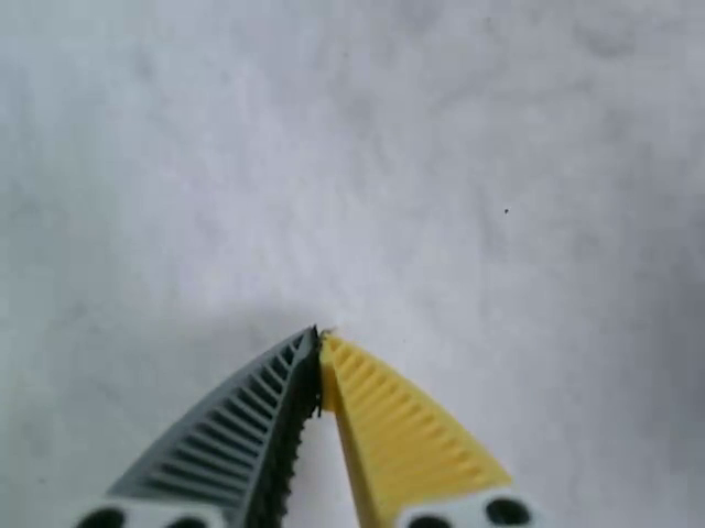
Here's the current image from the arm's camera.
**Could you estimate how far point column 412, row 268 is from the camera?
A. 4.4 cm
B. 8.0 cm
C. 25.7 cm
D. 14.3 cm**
D. 14.3 cm

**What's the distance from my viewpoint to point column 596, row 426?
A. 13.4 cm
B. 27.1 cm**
A. 13.4 cm

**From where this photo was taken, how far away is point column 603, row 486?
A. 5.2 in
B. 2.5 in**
A. 5.2 in

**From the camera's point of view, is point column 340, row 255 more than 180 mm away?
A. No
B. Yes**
A. No

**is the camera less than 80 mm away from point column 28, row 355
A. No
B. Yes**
A. No

